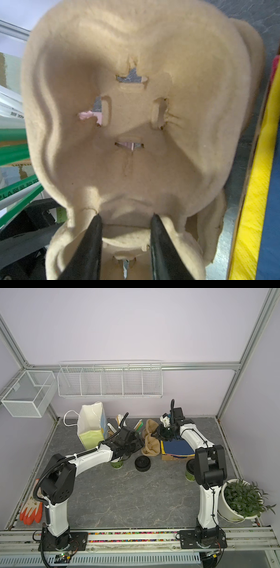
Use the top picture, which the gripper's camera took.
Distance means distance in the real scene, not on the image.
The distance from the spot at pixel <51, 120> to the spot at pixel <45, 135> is 0.3 inches.
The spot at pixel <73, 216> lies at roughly 3.7 inches from the camera.
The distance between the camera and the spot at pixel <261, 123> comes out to 4.4 inches.
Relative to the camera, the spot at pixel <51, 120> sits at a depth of 2.9 inches.
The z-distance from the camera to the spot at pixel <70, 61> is 2.8 inches.
